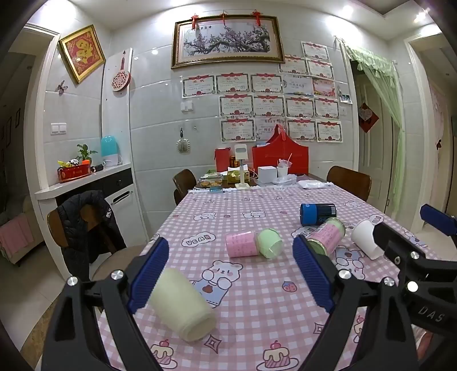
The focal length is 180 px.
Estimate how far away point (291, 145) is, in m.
1.176
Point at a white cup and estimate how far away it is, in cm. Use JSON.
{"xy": [362, 233], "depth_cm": 32.4}
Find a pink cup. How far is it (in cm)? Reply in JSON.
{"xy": [240, 244], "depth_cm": 36.6}
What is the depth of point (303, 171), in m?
1.234
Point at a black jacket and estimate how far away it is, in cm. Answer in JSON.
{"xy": [86, 245], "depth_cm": 65.7}
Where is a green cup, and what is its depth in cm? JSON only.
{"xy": [268, 240], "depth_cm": 36.3}
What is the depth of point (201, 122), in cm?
134.4
